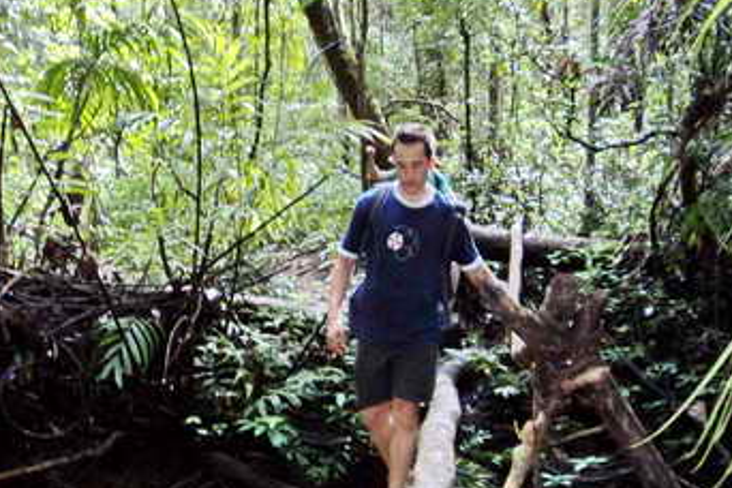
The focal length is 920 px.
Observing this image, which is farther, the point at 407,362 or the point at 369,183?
the point at 369,183

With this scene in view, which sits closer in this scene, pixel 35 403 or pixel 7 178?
pixel 35 403

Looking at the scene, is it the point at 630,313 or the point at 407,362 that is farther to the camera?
the point at 630,313

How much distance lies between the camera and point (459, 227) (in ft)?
14.5

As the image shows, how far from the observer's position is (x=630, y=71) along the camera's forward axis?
21.0ft

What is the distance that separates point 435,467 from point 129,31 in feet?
10.5

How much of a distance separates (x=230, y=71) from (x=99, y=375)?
7.68 ft

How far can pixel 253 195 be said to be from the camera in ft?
21.9

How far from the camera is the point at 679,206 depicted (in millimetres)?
7670

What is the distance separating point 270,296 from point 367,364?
11.1ft

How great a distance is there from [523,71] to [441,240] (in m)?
7.88

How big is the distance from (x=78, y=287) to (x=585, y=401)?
177 inches

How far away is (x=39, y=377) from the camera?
624cm

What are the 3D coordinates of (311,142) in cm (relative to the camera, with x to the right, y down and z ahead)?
(-40, -74, 678)

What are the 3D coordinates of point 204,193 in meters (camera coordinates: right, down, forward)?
(-1.15, -0.35, 6.62)

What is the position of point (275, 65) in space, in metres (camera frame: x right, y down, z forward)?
(-1.10, -2.17, 11.38)

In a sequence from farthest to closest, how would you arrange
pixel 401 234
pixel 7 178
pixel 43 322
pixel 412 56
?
pixel 412 56, pixel 7 178, pixel 43 322, pixel 401 234

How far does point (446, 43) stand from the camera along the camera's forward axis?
12.2 m

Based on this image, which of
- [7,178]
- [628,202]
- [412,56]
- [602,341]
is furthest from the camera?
[412,56]

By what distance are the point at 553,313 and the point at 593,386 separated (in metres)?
0.24

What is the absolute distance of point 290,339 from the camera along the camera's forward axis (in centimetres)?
730

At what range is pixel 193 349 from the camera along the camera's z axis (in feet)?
21.3

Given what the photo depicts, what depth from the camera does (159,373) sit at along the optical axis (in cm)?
639
